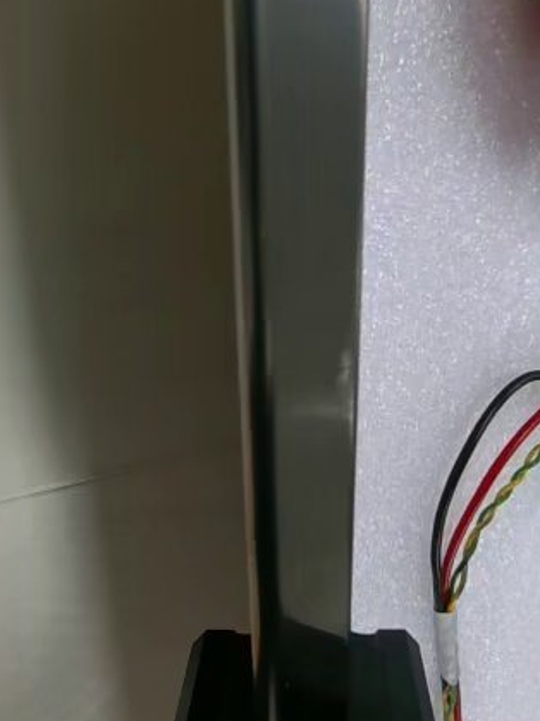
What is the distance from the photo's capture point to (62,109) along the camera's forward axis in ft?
0.313

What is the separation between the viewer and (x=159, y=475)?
128 millimetres

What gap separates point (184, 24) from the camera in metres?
0.099

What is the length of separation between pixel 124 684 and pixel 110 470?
0.168ft

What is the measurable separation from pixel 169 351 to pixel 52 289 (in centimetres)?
2.3

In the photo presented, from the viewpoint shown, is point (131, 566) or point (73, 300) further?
point (131, 566)

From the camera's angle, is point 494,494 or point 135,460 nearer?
point 135,460

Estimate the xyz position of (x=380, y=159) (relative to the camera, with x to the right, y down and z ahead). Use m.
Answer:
(0.024, -0.043, 0.143)

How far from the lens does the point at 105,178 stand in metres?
0.102

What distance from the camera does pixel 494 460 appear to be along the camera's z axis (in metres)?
0.205

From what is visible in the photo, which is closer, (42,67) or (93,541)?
(42,67)

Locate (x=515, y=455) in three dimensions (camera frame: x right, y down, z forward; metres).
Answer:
(0.076, 0.029, 0.209)

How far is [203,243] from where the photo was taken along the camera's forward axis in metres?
0.115

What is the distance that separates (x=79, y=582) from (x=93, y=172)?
7.4cm

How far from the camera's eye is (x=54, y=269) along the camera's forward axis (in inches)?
4.08

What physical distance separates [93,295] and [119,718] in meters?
0.093

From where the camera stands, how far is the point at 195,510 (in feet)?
0.444
